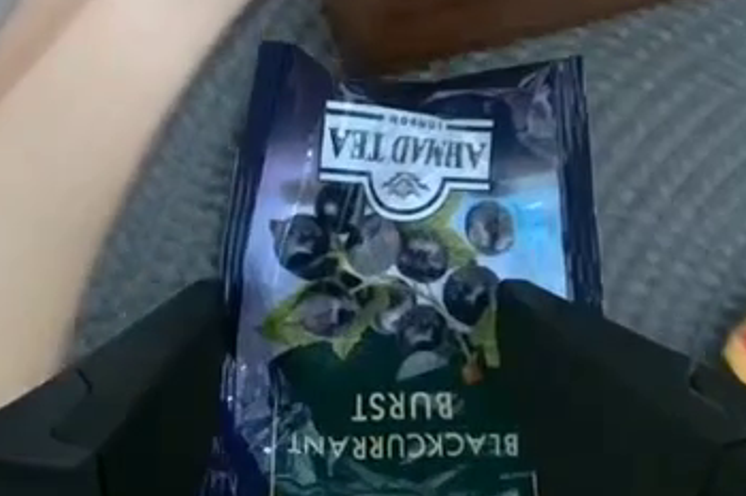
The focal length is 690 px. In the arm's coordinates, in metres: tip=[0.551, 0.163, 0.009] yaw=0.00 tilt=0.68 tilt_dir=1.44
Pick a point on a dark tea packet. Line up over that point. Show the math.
Dark tea packet: at (408, 286)
Spot straight below the gripper: (365, 315)
Error right in the image ≈ 0.006 m
Error up in the image ≈ 0.004 m
Image right, in the arm's axes = (cos(yaw), sin(yaw)) = (cos(0.00), sin(0.00)) = (1.000, 0.000)
Image up, in the arm's axes = (-sin(yaw), cos(yaw)) = (0.000, 1.000)
Move = error right × image right + error up × image up = 0.006 × (1.000, 0.000) + 0.004 × (0.000, 1.000) = (0.006, 0.004) m
Target = tip + move = (0.551, 0.163) + (0.006, 0.004) = (0.557, 0.167) m
Length of the move = √(0.006² + 0.004²) = 0.007 m
Already lined up (within 0.02 m)? 0.007 < 0.02, so yes
